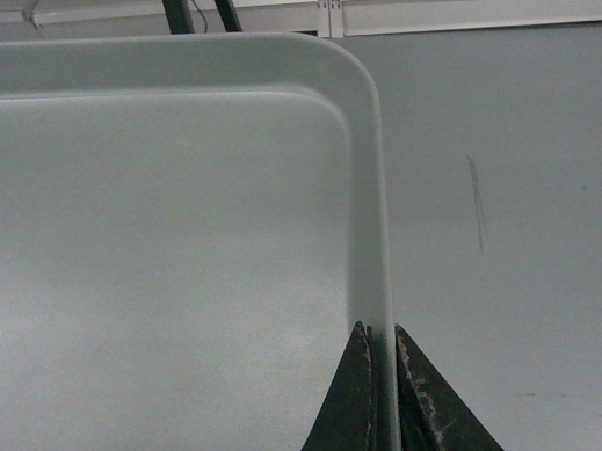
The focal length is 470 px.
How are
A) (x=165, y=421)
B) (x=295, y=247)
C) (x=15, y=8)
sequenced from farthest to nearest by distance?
(x=15, y=8)
(x=295, y=247)
(x=165, y=421)

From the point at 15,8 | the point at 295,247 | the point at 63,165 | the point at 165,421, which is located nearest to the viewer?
the point at 165,421

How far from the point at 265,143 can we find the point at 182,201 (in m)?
0.030

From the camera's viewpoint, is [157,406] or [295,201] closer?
[157,406]

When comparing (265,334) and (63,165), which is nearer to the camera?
(265,334)

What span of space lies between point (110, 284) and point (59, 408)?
0.030 meters

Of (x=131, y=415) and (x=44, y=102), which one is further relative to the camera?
(x=44, y=102)

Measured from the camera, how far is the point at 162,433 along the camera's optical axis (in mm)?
101

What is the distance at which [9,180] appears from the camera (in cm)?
14.3

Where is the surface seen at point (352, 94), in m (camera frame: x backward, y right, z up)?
(-0.149, 0.017, 0.042)

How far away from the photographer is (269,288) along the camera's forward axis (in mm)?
116

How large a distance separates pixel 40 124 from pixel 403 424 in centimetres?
14.5

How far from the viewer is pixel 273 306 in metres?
0.113

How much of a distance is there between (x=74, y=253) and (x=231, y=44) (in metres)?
0.087

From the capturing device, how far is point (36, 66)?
0.170 m

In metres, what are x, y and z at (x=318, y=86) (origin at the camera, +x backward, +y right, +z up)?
(-0.152, 0.006, 0.046)

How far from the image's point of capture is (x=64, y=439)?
0.334 feet

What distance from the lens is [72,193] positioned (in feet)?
0.450

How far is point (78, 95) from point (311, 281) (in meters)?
0.105

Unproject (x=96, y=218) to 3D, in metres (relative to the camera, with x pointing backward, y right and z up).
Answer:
(-0.131, -0.056, 0.002)

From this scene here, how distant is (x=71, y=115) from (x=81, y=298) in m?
0.069

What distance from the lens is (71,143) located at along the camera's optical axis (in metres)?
0.148

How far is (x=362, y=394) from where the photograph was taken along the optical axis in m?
0.075
